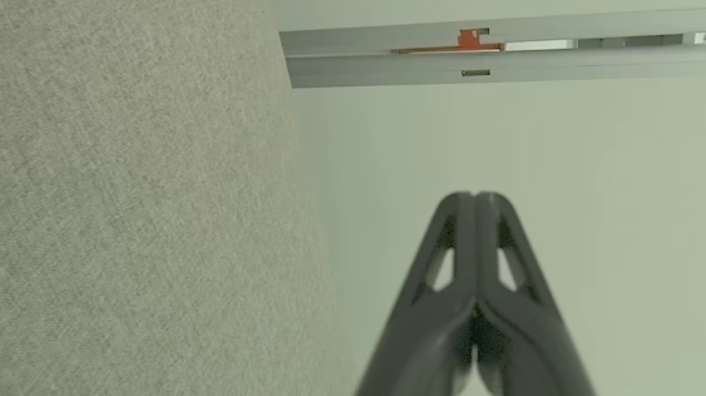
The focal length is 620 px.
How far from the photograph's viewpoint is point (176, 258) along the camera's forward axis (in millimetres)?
281

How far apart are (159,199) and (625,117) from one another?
0.625 m

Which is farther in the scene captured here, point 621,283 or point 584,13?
point 621,283

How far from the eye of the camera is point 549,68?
713 millimetres

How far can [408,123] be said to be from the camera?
0.795 metres

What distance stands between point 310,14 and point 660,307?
65.6cm

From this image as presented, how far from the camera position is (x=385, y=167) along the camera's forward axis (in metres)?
0.837

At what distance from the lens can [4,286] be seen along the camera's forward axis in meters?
0.196

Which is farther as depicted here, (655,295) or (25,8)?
(655,295)

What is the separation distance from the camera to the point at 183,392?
28.5cm

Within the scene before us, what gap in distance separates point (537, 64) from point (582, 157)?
143mm

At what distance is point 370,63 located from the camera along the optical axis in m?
0.762

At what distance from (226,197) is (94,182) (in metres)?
0.100

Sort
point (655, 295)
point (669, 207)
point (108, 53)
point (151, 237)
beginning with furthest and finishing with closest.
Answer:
point (655, 295)
point (669, 207)
point (151, 237)
point (108, 53)

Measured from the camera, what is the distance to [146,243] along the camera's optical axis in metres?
0.262

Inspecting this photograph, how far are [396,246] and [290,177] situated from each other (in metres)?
0.501

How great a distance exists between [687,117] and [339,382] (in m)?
0.527

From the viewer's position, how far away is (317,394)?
1.509 ft

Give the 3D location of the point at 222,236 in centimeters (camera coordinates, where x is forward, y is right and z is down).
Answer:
(32.2, -6.4, 1.9)

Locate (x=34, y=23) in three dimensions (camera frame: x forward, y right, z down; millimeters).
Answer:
(208, -99, -56)

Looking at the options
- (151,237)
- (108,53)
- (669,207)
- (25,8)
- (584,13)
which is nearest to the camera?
(25,8)

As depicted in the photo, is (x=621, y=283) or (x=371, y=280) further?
(x=371, y=280)

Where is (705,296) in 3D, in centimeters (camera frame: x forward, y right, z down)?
(84.2, 52.1, 14.8)
